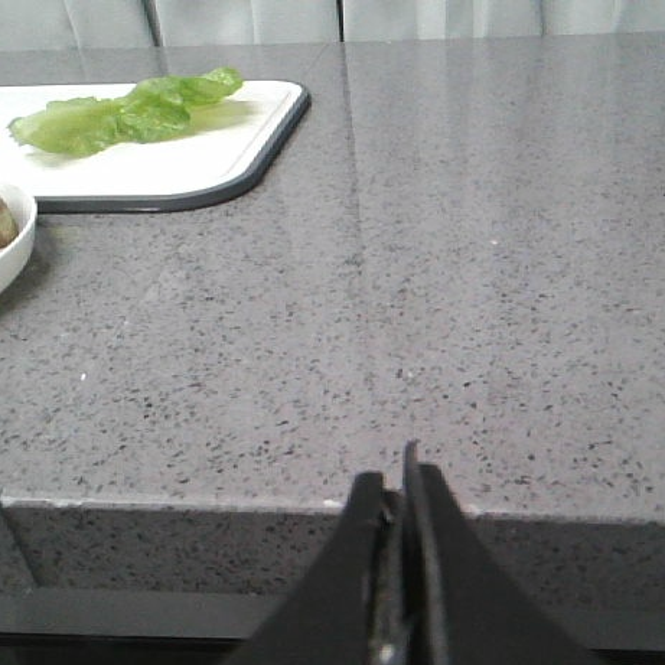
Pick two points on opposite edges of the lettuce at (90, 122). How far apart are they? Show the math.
True size ≈ 13.8 cm
Edges: (14, 138), (230, 94)
Size in the image = sqrt((230 - 14)^2 + (138 - 94)^2) = 220 px
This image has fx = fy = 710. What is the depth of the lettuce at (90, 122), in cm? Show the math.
Depth = focal length * true size / size in the image = 710 * 13.8 / 220 = 44.5 cm
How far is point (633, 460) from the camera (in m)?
0.206
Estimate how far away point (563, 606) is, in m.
0.203
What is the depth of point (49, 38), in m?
0.762
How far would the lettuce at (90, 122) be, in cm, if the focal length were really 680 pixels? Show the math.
Depth = focal length * true size / size in the image = 680 * 13.8 / 220 = 42.7 cm
